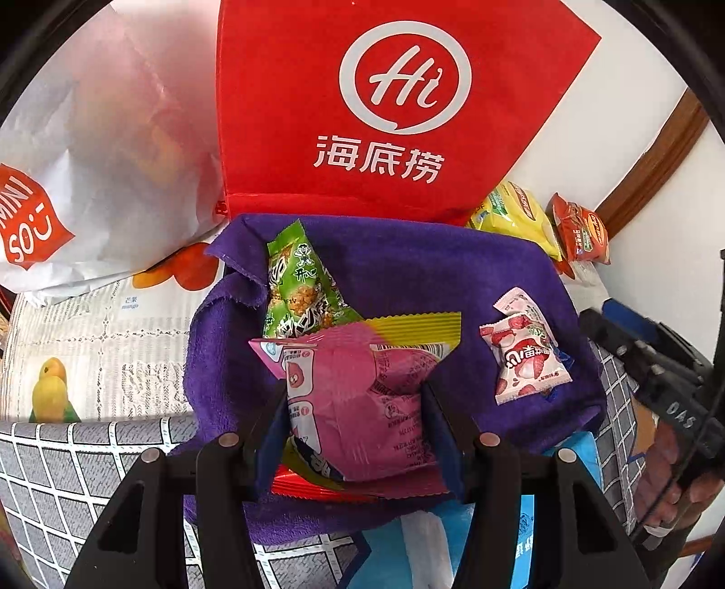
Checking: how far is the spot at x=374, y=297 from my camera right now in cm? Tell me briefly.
Measured from the camera, the spot at x=374, y=297 is 22.0 centimetres away.
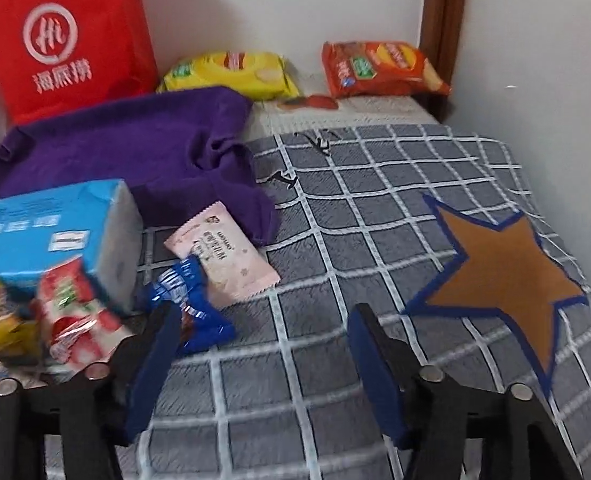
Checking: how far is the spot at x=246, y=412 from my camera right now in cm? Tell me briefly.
Measured from the camera, the spot at x=246, y=412 is 16.1 centimetres away.
